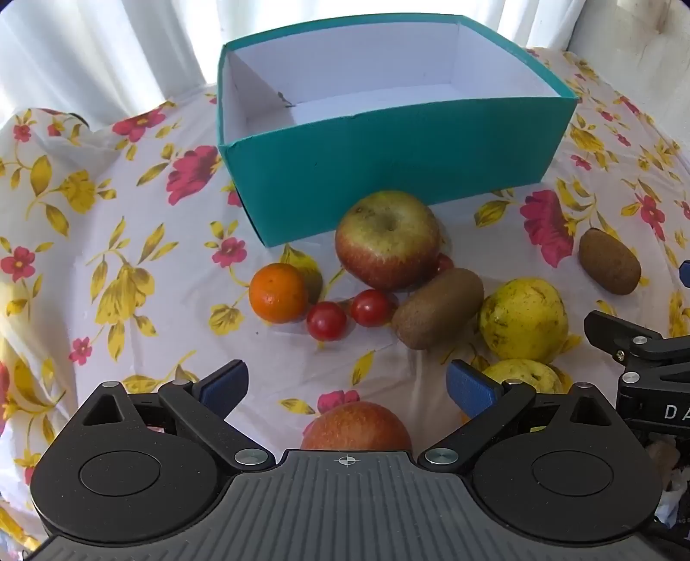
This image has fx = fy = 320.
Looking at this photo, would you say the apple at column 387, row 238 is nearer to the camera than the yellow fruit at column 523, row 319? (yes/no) No
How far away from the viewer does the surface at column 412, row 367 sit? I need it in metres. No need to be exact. 0.21 metres
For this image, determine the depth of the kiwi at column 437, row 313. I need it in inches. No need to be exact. 7 inches
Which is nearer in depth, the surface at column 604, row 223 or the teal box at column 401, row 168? The teal box at column 401, row 168
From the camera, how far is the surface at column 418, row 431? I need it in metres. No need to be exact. 0.19 metres
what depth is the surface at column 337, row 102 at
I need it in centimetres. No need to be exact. 35 centimetres
